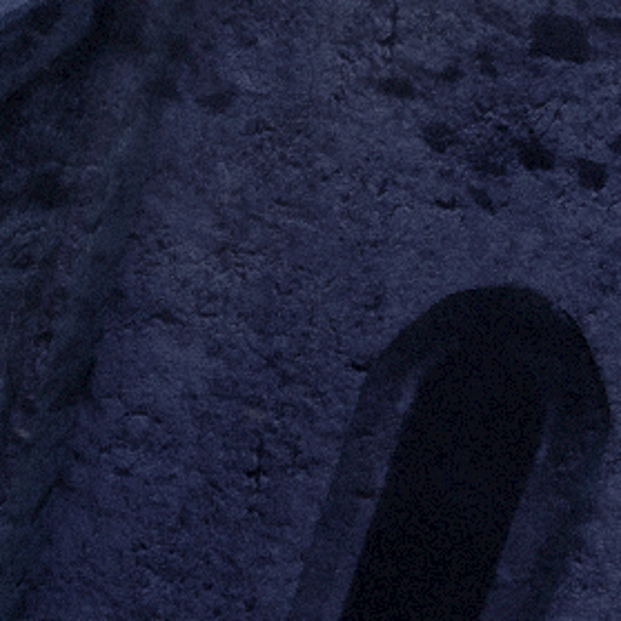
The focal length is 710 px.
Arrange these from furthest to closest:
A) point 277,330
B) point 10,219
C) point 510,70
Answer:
point 277,330
point 510,70
point 10,219

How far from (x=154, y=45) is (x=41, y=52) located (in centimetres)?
58

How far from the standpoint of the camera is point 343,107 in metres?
2.75

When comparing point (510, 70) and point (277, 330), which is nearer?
point (510, 70)

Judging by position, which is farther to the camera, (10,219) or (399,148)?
(399,148)

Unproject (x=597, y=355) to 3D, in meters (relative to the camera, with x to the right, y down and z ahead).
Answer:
(1.13, 0.17, 2.66)

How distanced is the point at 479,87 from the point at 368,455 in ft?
5.19

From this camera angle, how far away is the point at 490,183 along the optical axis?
2.67m

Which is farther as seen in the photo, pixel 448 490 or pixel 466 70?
pixel 448 490

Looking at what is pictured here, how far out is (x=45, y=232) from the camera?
2.48 m

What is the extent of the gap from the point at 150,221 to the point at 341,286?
81 centimetres

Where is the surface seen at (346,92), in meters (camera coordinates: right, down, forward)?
(0.15, -0.84, 2.74)

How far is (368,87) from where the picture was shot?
2725mm

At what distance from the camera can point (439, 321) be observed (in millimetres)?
2959

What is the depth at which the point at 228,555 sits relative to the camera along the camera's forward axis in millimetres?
3007

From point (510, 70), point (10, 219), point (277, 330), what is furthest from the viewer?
point (277, 330)

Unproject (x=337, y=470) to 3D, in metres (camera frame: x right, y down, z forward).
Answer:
(0.13, 0.69, 3.10)

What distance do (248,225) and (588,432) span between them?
1648 mm

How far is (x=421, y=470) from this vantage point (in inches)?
119

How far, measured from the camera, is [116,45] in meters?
2.50

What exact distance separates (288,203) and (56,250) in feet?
2.78

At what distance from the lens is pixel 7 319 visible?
2.48 meters

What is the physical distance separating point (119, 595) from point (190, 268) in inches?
55.3
